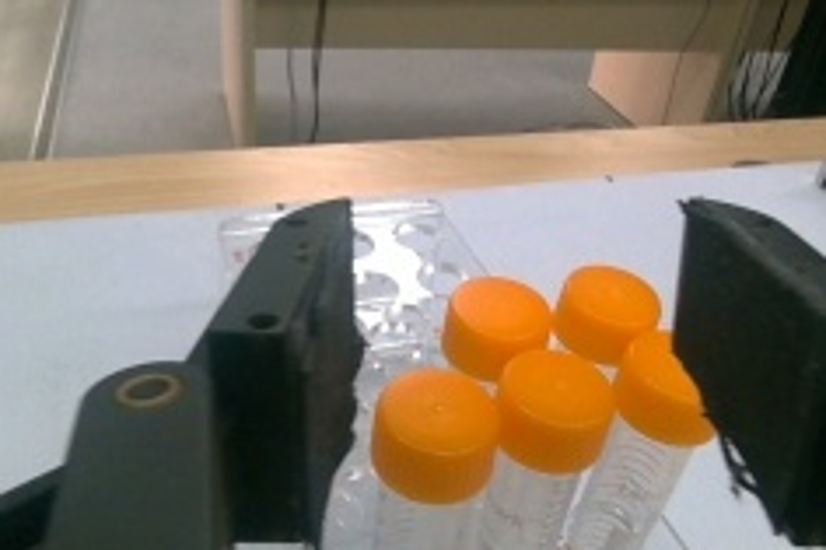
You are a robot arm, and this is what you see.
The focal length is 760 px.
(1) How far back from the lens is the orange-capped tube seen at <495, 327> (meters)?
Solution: 0.144 m.
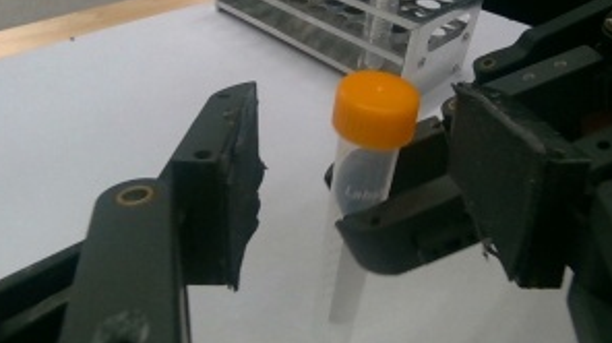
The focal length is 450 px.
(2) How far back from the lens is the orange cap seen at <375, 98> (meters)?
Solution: 0.110 m.
